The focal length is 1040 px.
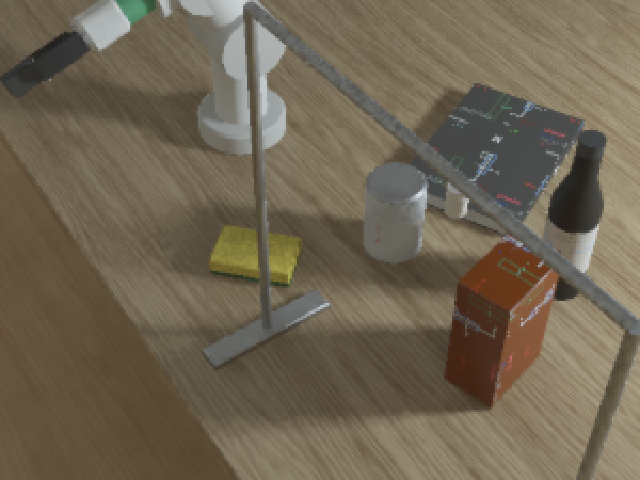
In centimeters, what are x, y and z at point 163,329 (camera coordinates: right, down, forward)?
(-18.4, 10.5, 122.3)

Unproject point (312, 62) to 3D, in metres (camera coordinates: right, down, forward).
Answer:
(-0.006, -0.144, 0.841)

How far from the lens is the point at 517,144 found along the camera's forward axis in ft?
4.68

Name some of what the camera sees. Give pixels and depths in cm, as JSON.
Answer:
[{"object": "can", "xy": [393, 212], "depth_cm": 122.8}, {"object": "box", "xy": [498, 321], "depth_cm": 104.5}, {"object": "book", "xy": [500, 150], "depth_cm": 141.6}, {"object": "bottle", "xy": [577, 210], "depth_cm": 115.2}]

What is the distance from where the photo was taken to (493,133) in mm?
1441

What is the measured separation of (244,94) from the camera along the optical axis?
4.581 ft

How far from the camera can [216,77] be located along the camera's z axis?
1.39 meters

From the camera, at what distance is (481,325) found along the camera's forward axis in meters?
1.07

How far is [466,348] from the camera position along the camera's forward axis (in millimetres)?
1110

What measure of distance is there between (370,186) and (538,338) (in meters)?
0.27

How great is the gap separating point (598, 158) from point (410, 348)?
0.30 meters

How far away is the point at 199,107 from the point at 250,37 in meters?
0.55

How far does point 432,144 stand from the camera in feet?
4.67

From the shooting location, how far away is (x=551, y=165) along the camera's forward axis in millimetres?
1395
